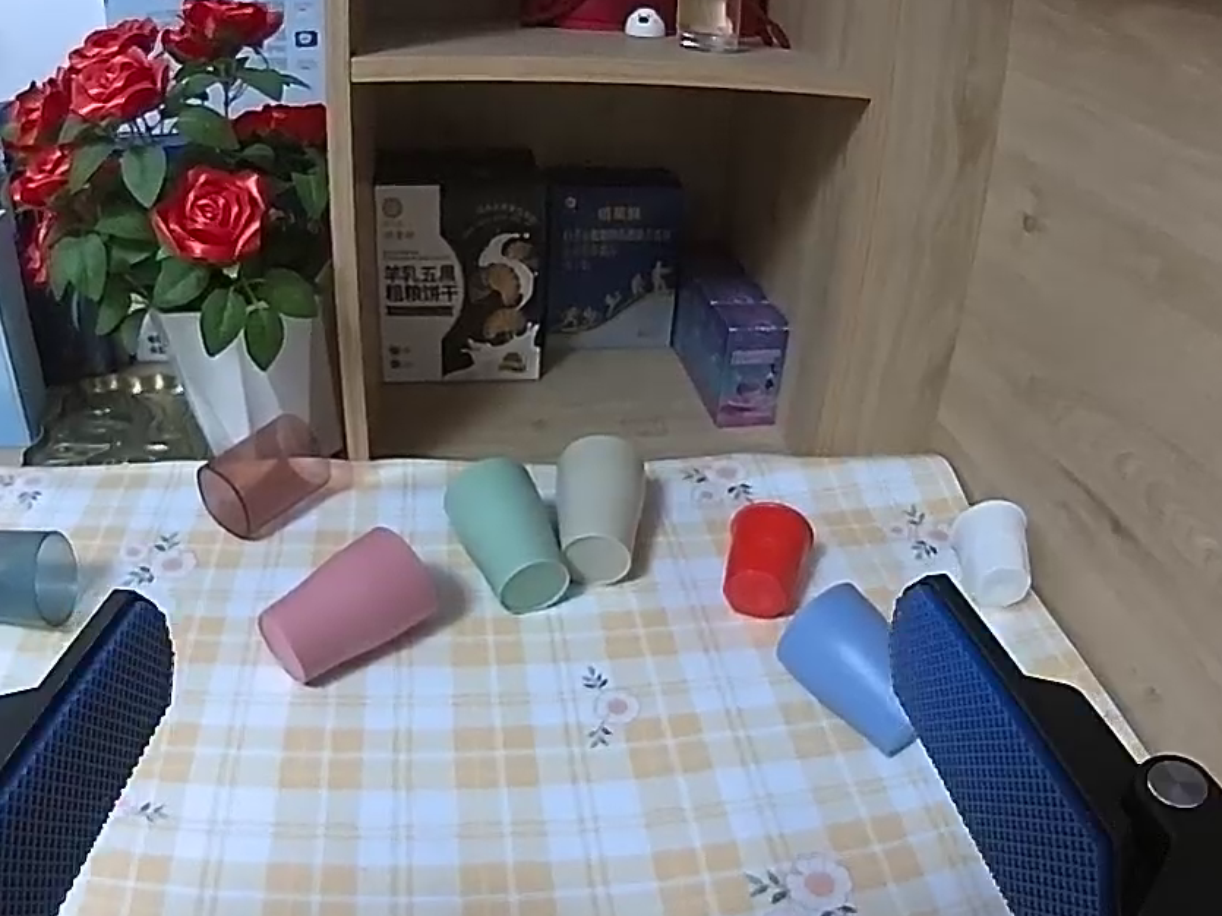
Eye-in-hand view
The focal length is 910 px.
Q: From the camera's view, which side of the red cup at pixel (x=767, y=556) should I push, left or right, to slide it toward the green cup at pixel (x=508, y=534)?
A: Right.
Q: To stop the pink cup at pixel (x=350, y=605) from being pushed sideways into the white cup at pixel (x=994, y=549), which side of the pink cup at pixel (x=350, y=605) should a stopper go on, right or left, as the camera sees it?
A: Right.
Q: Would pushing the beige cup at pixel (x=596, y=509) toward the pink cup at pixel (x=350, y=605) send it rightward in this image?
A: No.
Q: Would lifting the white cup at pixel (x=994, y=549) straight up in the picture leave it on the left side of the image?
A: No.
